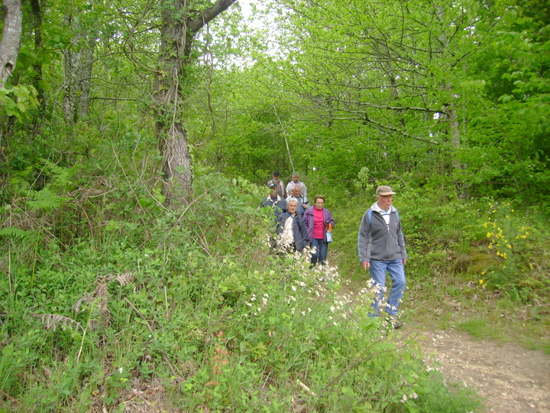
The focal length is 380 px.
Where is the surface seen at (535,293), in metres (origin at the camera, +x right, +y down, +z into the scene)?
(4.02, 1.34, 5.92)

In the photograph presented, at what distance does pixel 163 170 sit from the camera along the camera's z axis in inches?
226

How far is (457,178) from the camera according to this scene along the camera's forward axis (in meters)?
8.66

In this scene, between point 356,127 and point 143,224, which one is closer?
point 143,224

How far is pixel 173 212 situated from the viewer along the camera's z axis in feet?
16.4

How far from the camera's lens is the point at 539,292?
5.92 meters

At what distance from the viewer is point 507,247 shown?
21.8ft

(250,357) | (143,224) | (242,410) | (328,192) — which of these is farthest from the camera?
(328,192)

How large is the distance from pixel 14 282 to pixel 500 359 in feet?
19.2

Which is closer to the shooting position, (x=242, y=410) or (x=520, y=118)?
(x=242, y=410)

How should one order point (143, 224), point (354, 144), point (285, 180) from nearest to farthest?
point (143, 224) < point (354, 144) < point (285, 180)

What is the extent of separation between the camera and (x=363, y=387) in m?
3.49

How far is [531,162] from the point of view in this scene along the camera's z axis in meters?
7.28

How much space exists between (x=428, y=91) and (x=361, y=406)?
22.7ft

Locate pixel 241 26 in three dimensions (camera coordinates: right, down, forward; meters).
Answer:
(-0.69, -3.67, 7.83)

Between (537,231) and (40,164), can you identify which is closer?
(40,164)

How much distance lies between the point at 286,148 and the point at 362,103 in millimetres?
9034

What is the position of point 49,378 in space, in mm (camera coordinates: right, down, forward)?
(-1860, 1419, 3160)

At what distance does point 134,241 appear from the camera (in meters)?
4.84

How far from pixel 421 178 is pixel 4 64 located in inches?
377

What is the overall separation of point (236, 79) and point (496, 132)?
1202cm

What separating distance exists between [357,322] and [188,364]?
198 cm

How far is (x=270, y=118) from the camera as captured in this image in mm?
18094
